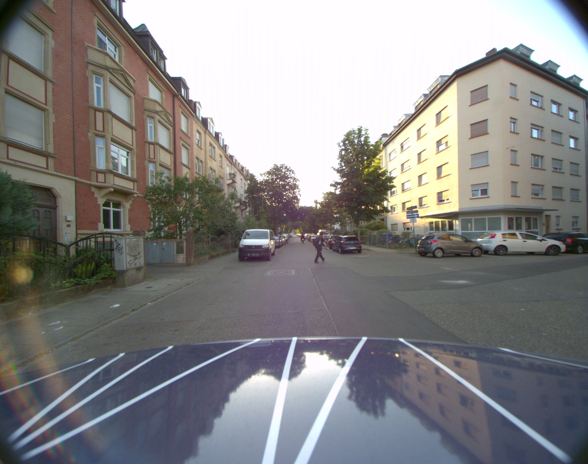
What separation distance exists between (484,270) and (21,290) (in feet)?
46.3

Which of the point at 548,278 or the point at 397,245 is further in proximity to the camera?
the point at 397,245

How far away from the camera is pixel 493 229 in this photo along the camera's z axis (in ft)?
59.2

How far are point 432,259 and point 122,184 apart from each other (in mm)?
19748

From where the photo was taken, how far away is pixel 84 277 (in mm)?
5421

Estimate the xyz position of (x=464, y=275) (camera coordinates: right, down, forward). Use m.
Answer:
(6.38, 1.53, 7.76)

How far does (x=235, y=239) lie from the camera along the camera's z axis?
69.3ft

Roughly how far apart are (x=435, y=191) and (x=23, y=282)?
28780mm

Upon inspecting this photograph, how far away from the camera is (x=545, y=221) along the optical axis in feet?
67.3

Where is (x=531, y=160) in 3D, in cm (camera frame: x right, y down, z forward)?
(2182, -683, 1908)

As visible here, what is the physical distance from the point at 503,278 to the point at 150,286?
11986mm

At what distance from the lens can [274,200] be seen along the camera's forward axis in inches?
1455

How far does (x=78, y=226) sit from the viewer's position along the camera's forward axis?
10.9 metres

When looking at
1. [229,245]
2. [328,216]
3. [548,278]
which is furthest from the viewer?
[328,216]

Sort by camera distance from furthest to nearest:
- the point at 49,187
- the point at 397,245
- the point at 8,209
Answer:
the point at 397,245
the point at 49,187
the point at 8,209

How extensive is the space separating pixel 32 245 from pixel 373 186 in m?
17.8

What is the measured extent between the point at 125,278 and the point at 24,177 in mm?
7750

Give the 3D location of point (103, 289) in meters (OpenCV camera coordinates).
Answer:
(-5.28, 1.51, 5.69)

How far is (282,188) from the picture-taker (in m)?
39.1

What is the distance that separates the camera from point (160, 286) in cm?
684

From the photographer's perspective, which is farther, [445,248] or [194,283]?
[445,248]

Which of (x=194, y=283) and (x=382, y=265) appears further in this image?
(x=382, y=265)

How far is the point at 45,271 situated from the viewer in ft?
14.6
